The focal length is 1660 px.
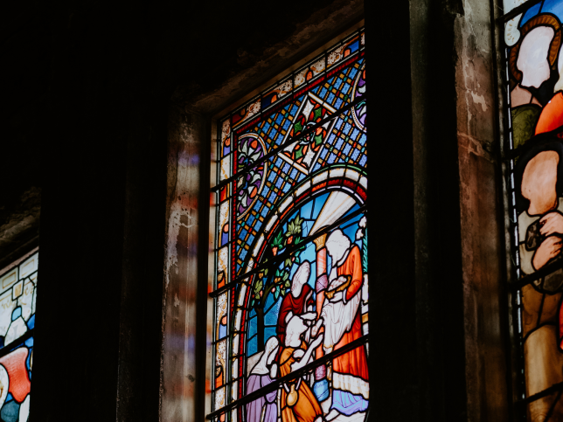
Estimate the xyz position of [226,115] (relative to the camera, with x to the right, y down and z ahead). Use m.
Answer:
(-0.33, -0.58, 10.10)

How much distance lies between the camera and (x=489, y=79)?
25.1ft

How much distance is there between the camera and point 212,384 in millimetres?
8923

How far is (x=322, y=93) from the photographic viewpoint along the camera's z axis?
9144mm

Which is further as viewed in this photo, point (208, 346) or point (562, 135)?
point (208, 346)

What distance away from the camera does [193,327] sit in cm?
917

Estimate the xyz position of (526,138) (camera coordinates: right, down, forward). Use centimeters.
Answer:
(108, -32, 732)

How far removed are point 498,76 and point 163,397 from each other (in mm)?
2537

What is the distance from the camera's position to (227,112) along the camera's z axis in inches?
398

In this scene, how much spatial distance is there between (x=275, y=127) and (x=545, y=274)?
9.80 feet

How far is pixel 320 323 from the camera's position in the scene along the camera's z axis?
8.25 m

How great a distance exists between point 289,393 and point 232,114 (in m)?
2.38

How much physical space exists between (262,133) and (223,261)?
0.80m

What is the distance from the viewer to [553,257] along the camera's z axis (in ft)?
22.3

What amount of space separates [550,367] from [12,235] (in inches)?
239

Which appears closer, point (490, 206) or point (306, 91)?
point (490, 206)

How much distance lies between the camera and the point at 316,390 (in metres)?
7.99

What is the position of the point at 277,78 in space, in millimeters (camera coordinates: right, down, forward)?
(-23, -777, 9717)

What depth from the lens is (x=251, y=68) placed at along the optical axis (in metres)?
9.66

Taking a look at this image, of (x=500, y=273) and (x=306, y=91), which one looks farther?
(x=306, y=91)

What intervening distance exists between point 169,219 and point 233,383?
3.91ft
